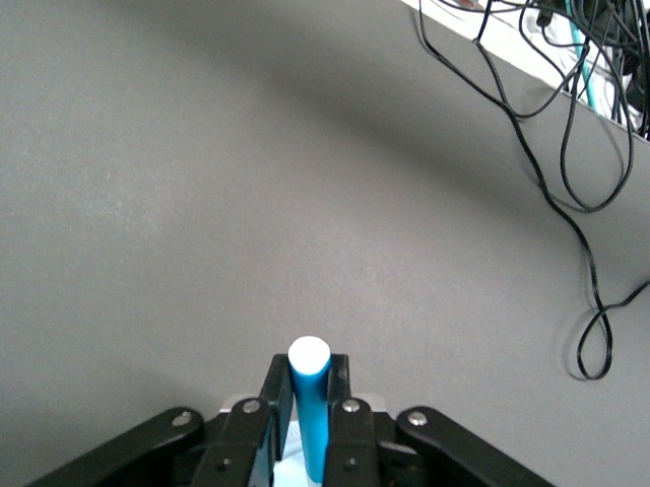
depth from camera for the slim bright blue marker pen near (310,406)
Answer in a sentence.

The range from the camera to the slim bright blue marker pen near (310,406) is 14.9 centimetres.

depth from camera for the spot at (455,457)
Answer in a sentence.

The range from the camera to the spot at (455,457) is 9.4 centimetres.

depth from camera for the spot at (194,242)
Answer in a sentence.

The range from the camera to the spot at (194,242) is 32.4 centimetres.

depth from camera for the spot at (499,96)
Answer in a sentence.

The range from the camera to the spot at (499,96) is 44.6 centimetres.

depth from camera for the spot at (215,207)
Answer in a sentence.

The range from the camera to the spot at (215,207) is 33.6 centimetres.

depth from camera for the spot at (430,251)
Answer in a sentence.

The range from the camera to the spot at (430,251) is 37.2 centimetres.

